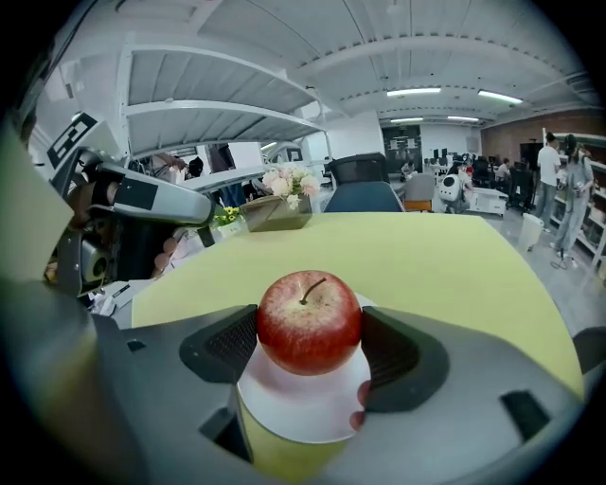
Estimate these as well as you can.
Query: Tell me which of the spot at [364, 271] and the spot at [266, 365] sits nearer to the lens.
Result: The spot at [266, 365]
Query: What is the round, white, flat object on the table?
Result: It looks like a white plate.
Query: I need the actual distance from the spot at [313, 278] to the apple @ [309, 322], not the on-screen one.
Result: 1.2 inches
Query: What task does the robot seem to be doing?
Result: Picking up or placing fruit
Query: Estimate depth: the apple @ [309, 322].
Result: 2.8 inches
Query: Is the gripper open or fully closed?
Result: It is partly open, with its jaws closed around an object.
